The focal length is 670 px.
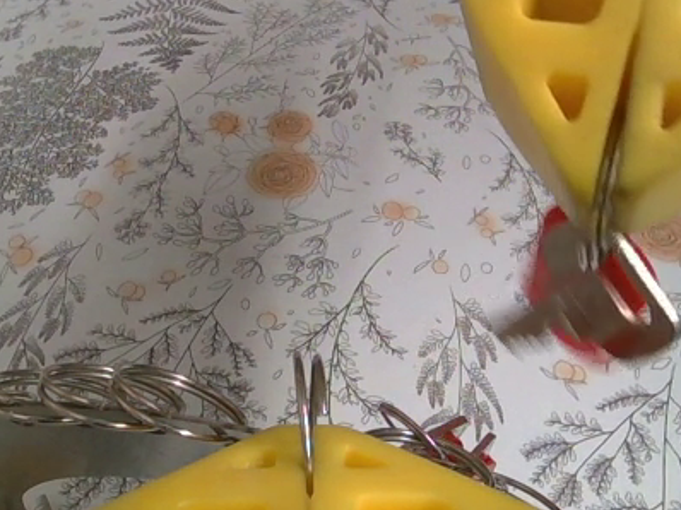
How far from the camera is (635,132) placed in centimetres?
8.3

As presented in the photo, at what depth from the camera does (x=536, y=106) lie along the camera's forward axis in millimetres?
87

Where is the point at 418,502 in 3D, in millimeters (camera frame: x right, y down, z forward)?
(8, 26, 74)

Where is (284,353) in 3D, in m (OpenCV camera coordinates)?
(-0.025, 0.043, 0.298)

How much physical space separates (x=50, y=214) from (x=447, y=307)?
21.0 centimetres

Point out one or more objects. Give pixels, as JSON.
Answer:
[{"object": "red key", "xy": [586, 298]}]

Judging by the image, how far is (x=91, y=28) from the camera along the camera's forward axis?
45.4 cm

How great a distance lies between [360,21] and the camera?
47.2cm

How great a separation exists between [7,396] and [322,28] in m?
0.403

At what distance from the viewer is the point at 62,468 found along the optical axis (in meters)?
0.122

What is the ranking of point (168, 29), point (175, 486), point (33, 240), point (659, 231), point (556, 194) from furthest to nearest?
point (168, 29) → point (659, 231) → point (33, 240) → point (556, 194) → point (175, 486)

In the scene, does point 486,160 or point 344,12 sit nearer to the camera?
point 486,160

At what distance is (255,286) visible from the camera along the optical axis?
1.051ft

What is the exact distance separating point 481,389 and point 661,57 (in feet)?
0.743

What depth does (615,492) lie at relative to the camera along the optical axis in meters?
0.268

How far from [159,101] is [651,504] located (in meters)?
0.329

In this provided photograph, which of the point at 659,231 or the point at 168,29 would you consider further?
the point at 168,29

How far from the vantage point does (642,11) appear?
0.271ft
